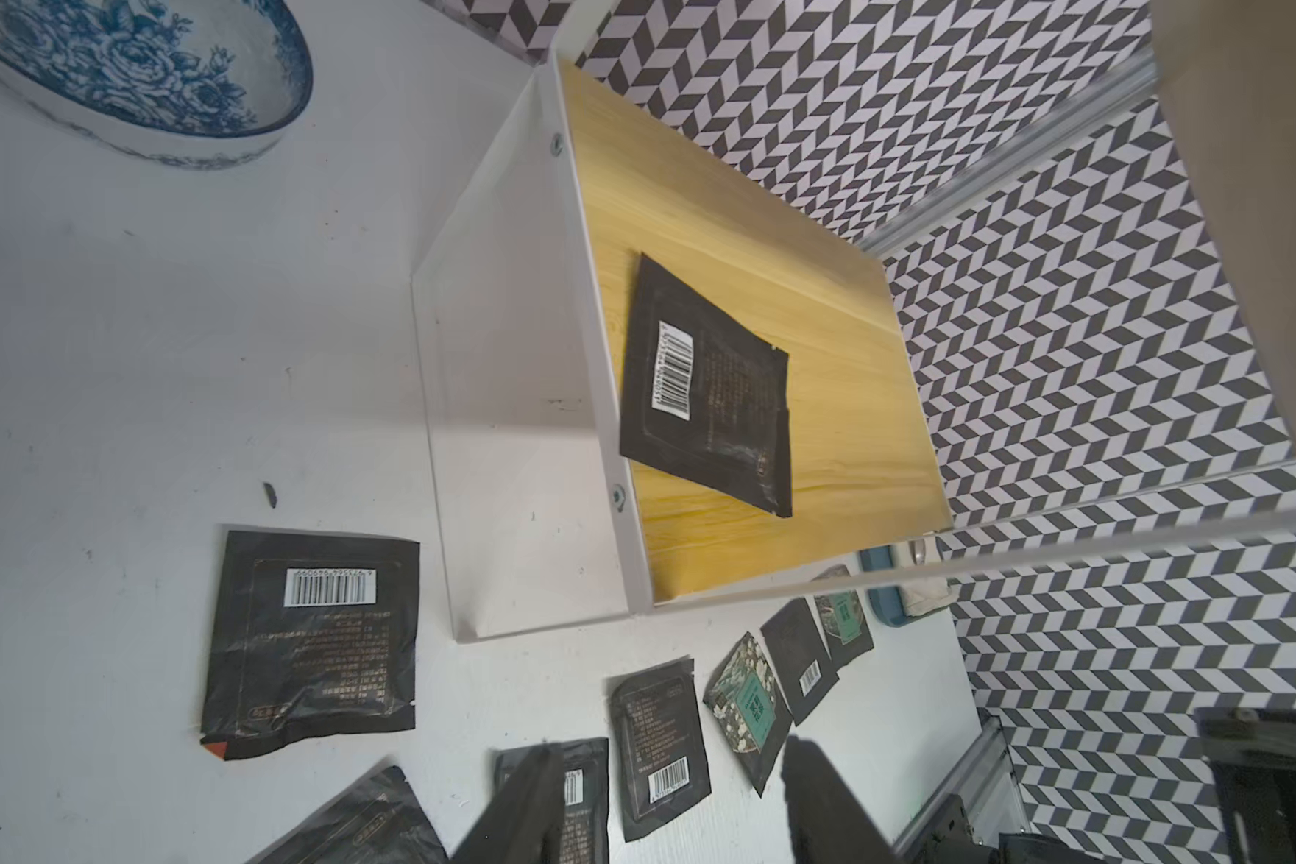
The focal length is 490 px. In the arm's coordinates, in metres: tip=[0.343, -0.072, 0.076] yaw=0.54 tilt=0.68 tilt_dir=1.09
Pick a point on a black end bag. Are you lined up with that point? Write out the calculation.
Black end bag: pixel (706, 375)
Spot straight below the gripper: (416, 511)
Error right in the image ~ 0.092 m
Error up in the image ~ 0.071 m
Image right, in the arm's axes = (cos(yaw), sin(yaw)) = (cos(0.54), sin(0.54)) = (0.858, 0.514)
Image up, in the arm's axes = (-sin(yaw), cos(yaw)) = (-0.514, 0.858)
Move = error right * image right + error up * image up = 0.092 * (0.858, 0.514) + 0.071 * (-0.514, 0.858) = (0.042, 0.108) m
Target = tip + move = (0.343, -0.072) + (0.042, 0.108) = (0.385, 0.036) m
Length of the move = sqrt(0.042**2 + 0.108**2) = 0.116 m
Lined up (within 0.02 m)? 0.116 >= 0.02, so no
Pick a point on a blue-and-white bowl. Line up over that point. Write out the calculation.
Blue-and-white bowl: pixel (181, 81)
Spot straight below the gripper: (416, 511)
Error right in the image ~ -0.091 m
Error up in the image ~ 0.221 m
Image right, in the arm's axes = (cos(yaw), sin(yaw)) = (cos(0.54), sin(0.54)) = (0.858, 0.514)
Image up, in the arm's axes = (-sin(yaw), cos(yaw)) = (-0.514, 0.858)
Move = error right * image right + error up * image up = -0.091 * (0.858, 0.514) + 0.221 * (-0.514, 0.858) = (-0.192, 0.143) m
Target = tip + move = (0.343, -0.072) + (-0.192, 0.143) = (0.151, 0.071) m
Length of the move = sqrt((-0.192)**2 + 0.143**2) = 0.239 m
Lined up already (within 0.02 m)? 0.239 >= 0.02, so no
